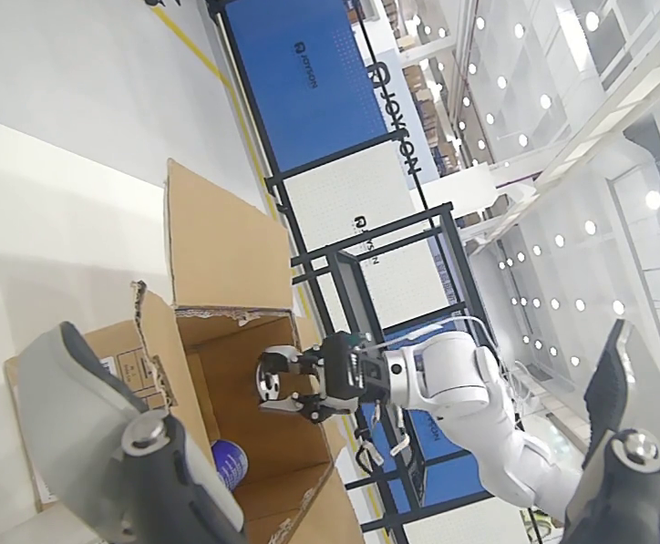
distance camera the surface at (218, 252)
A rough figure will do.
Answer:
0.4 m
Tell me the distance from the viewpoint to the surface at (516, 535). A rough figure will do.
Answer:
3.0 m
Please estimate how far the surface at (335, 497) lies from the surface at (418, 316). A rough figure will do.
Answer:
2.9 m
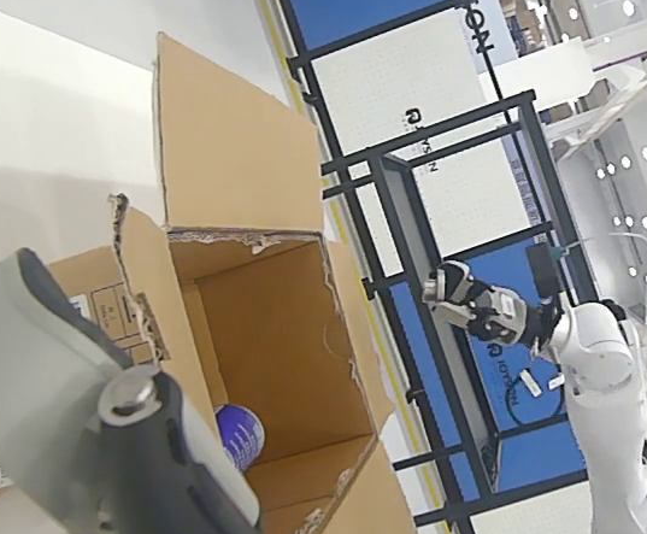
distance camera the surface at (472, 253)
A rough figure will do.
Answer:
3.3 m
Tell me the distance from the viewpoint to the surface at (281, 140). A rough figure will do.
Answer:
0.5 m
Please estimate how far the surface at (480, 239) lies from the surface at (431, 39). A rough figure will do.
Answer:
1.2 m
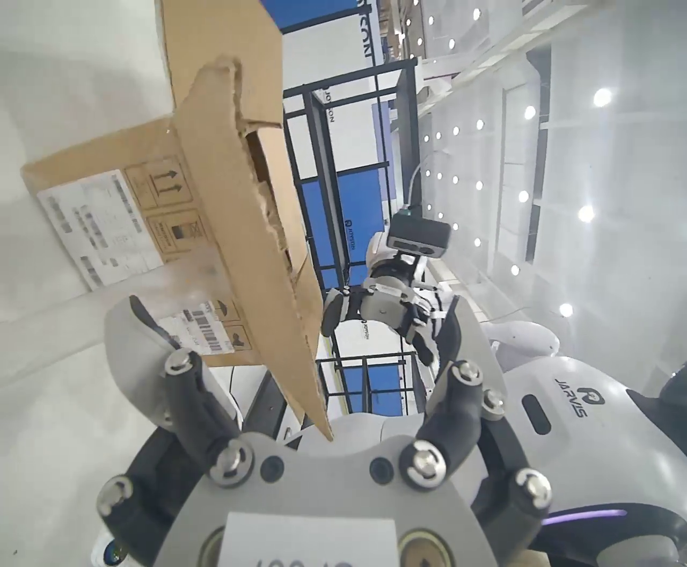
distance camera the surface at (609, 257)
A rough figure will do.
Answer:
3.4 m
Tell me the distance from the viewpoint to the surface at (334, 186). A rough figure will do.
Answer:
1.3 m
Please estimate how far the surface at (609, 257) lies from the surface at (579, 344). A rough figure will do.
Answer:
1.5 m
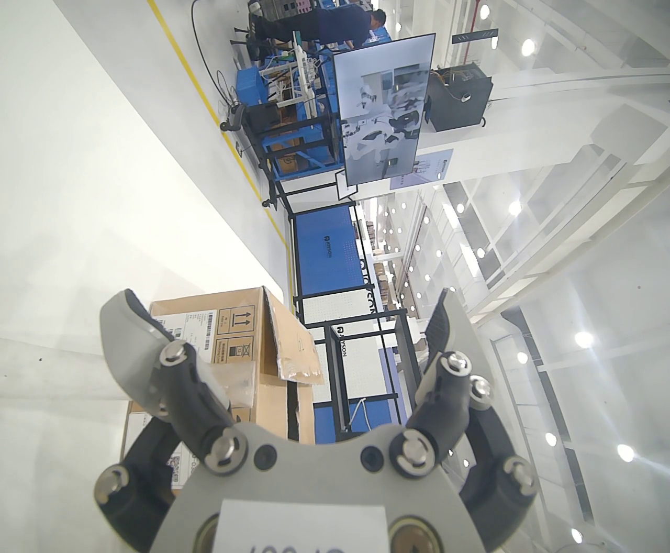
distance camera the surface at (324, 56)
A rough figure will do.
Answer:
3.1 m
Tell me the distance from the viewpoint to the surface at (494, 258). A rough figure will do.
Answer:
4.8 m
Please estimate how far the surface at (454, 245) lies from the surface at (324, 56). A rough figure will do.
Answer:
4.2 m
